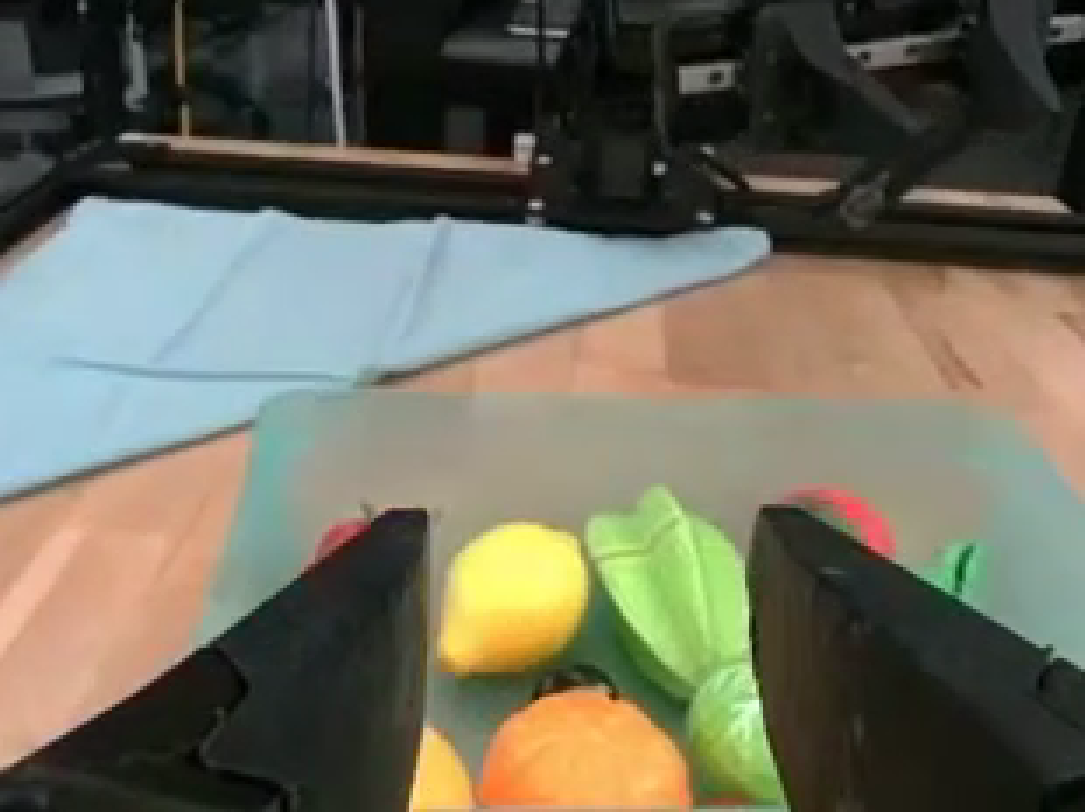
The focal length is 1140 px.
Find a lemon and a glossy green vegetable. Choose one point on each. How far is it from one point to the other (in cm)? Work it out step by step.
Lemon: at (519, 582), depth ≈ 34.0 cm
Glossy green vegetable: at (666, 558), depth ≈ 35.0 cm
Difference across the image ≈ 4.6 cm
Depth difference = 35.0 - 34.0 = 1.0 cm
Straight-line distance = √(difference across the image² + depth difference²) = √(4.6² + 1.0²) = 4.7 cm
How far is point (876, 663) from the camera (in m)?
0.077
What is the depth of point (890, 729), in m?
0.075
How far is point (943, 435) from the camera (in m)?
0.396
